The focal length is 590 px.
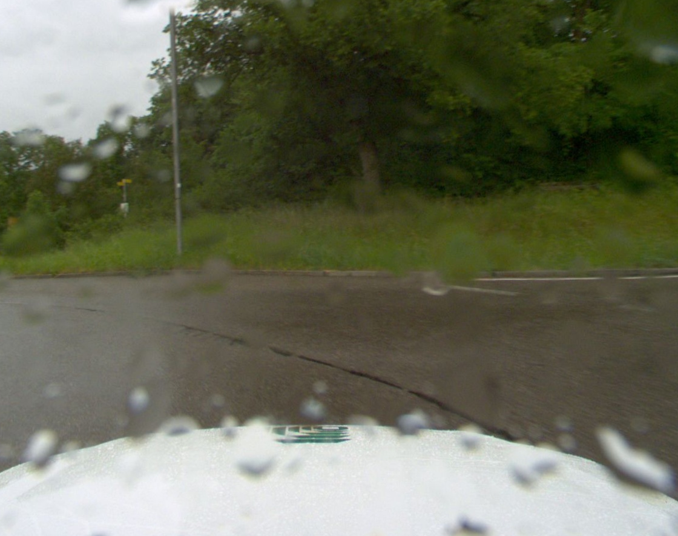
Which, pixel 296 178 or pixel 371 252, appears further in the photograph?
pixel 296 178

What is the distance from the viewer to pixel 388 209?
51.2 ft

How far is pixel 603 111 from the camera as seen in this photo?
1919 centimetres

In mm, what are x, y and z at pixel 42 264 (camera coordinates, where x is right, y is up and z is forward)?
(-8157, 85, 15526)

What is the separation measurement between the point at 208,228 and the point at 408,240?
6334 millimetres

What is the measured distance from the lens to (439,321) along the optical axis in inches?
280

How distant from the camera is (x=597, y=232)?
14779 millimetres

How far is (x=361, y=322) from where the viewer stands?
712 cm

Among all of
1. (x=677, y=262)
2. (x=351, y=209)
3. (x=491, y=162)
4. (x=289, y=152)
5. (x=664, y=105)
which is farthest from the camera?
(x=289, y=152)

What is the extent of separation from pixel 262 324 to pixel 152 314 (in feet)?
6.70

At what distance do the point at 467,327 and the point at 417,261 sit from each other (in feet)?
15.3

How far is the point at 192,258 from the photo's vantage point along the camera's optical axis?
1378 cm

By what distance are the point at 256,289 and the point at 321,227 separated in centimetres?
414

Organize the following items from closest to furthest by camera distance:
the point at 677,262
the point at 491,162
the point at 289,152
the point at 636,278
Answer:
the point at 636,278, the point at 677,262, the point at 491,162, the point at 289,152

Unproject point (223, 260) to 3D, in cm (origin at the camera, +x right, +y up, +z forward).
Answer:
(-270, 17, 1324)

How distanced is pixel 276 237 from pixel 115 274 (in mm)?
4040

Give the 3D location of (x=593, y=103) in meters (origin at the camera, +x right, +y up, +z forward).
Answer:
(8.22, 5.34, 19.49)

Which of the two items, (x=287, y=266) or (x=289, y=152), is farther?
(x=289, y=152)

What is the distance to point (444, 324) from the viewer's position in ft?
22.7

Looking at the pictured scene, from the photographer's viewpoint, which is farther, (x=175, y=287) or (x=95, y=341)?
(x=175, y=287)

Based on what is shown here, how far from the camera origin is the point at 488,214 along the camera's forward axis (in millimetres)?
15889

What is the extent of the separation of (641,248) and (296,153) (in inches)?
746

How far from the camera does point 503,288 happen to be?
9066mm
